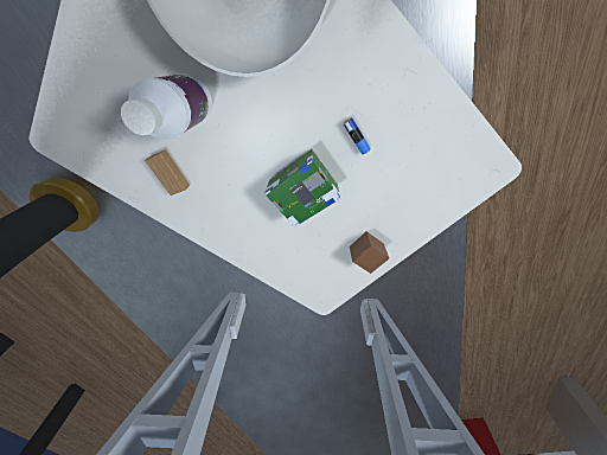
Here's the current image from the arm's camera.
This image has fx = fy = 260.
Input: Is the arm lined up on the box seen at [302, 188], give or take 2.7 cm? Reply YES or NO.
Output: NO
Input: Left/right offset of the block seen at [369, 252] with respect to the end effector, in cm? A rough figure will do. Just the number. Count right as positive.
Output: 10
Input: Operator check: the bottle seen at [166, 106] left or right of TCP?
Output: left
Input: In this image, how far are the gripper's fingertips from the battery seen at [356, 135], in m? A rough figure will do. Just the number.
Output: 0.29
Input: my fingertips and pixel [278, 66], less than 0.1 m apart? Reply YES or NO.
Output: NO
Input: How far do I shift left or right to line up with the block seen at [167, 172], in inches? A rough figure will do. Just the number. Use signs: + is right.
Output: -8
